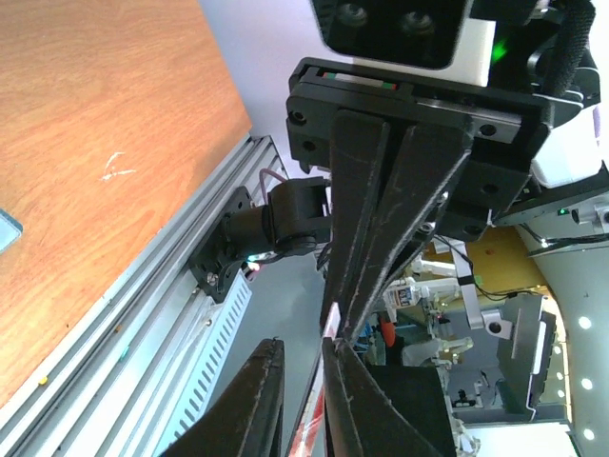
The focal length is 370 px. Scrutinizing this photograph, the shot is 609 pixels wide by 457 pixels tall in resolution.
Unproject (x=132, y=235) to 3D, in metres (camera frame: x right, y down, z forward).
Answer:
(-0.160, 0.010, 0.352)

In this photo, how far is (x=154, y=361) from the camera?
340mm

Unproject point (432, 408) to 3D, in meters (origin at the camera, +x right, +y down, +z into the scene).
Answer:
(0.503, 0.703, 1.419)

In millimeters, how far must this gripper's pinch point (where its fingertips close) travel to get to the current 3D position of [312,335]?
651

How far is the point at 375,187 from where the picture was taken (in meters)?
0.128

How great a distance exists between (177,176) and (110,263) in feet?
0.492

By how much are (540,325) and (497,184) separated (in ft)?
1.858

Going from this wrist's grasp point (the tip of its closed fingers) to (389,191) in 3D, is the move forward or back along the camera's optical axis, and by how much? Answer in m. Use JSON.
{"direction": "forward", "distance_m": 0.030}

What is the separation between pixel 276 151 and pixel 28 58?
0.508 meters

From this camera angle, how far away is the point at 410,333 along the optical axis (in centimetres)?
327.3

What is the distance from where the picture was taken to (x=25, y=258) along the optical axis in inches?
10.01

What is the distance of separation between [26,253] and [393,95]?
263 mm

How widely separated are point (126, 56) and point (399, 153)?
38.7 centimetres

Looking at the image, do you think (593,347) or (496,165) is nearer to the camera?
(496,165)

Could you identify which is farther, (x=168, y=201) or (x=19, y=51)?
(x=168, y=201)

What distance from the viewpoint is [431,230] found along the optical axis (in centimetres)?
15.6

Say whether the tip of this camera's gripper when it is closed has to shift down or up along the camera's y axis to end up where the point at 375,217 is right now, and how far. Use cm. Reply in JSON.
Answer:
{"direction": "up", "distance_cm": 3.7}

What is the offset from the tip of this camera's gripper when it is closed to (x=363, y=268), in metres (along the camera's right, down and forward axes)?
(0.020, -0.020, 0.027)

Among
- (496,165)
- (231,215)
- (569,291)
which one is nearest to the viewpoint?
(496,165)

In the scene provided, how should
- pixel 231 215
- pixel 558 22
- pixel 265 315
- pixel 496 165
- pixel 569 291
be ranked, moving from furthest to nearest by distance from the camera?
pixel 569 291 → pixel 265 315 → pixel 231 215 → pixel 558 22 → pixel 496 165

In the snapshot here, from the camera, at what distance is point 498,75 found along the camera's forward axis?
0.692 feet

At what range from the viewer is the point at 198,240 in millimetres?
441

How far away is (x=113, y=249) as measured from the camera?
32.7cm

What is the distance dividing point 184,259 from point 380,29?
353 millimetres

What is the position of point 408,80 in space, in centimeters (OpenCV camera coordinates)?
(4.1, -5.6, 14.3)

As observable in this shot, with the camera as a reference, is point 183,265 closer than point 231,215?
Yes

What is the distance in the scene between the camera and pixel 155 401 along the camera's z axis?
328mm
